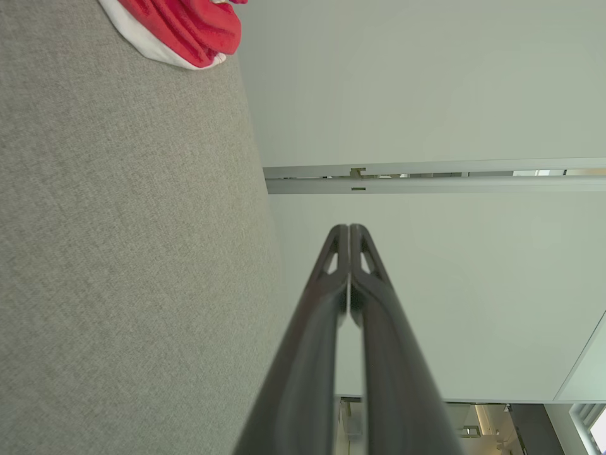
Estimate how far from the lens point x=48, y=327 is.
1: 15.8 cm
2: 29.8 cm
1: 15.8 cm
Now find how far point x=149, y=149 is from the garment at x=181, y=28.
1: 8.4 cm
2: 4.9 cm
1: 8.4 cm
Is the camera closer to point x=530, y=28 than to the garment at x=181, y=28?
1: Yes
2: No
2: No
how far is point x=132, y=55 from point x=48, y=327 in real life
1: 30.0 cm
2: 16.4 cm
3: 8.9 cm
2: 16.4 cm
